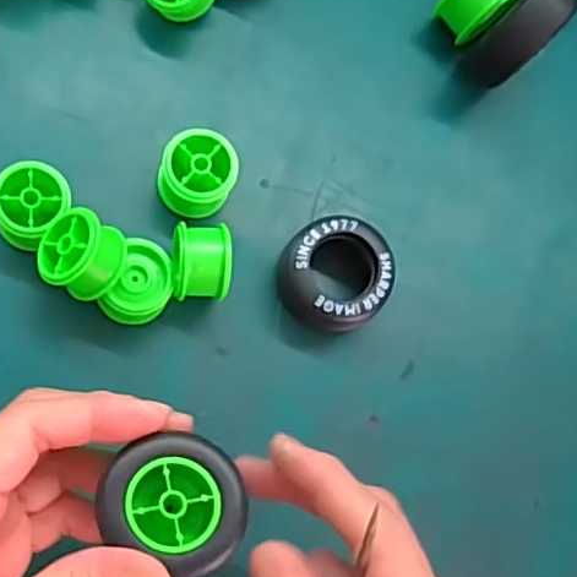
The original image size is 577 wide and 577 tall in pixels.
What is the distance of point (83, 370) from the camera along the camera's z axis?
31.6cm

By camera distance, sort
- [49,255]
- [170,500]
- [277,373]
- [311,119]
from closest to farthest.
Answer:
[170,500]
[49,255]
[277,373]
[311,119]

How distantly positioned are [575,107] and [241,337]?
8.38 inches

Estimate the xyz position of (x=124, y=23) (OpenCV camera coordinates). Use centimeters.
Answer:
(-8.2, -12.7, 36.5)

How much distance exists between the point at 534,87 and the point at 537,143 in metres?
0.03

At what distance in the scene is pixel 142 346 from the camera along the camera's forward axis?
0.33 metres

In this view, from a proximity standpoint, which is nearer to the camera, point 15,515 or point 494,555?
point 15,515

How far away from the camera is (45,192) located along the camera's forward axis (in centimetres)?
30.7

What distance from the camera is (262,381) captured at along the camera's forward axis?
33.8 cm

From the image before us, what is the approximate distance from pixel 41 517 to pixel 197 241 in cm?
13.1

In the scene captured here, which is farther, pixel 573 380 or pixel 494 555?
pixel 573 380

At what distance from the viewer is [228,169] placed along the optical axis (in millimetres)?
332

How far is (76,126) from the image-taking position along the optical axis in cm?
34.4

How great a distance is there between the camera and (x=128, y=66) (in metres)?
0.36

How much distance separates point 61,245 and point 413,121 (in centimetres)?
18.9

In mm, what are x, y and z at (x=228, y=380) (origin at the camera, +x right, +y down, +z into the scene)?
(-29, 43, 334)

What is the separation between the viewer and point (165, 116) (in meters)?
0.36

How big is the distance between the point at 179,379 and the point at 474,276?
151 mm

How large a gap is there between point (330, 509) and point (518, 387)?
162 millimetres

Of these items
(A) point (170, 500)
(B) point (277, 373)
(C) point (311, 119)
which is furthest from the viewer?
(C) point (311, 119)

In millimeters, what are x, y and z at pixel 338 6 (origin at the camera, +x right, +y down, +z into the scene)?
(20, -136, 395)

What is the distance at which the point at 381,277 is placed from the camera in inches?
13.46

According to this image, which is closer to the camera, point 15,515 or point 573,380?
point 15,515
